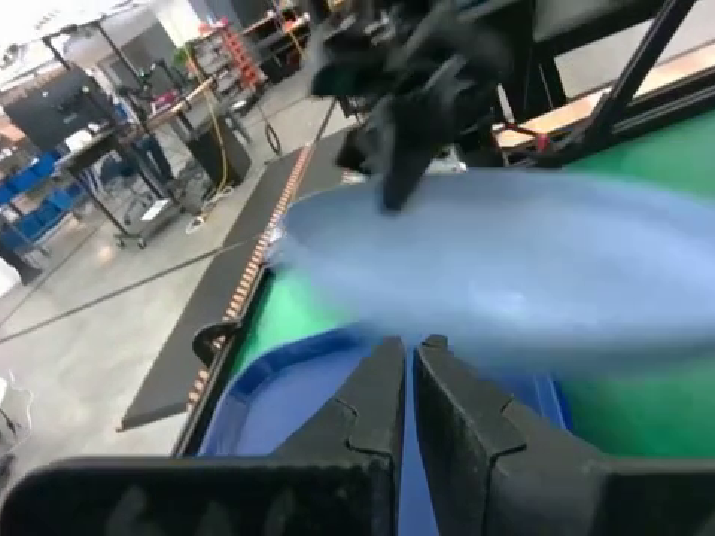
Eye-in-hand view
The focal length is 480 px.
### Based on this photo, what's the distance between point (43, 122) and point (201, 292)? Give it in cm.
It's about 222.5cm.

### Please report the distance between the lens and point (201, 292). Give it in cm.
About 296.2cm.

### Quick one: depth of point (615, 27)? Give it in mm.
It's 813mm away.

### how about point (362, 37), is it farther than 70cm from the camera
Nope

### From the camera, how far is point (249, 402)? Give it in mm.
The depth is 535mm.

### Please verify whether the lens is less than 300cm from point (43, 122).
Nope

